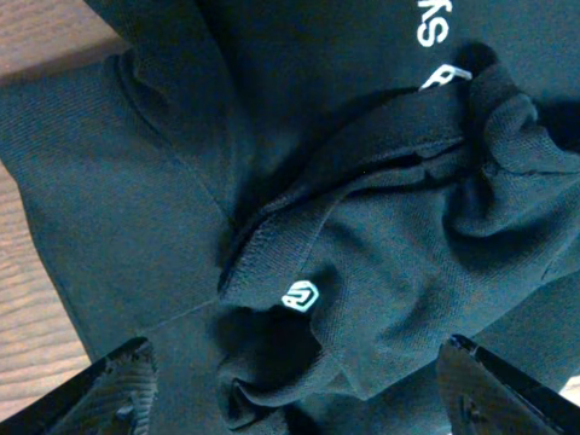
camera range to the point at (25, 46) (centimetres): 15.1
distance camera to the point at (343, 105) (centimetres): 14.3
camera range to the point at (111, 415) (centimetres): 7.7
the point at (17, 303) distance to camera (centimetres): 18.3
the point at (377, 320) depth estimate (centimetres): 14.0
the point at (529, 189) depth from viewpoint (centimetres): 13.0
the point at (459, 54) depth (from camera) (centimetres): 13.8
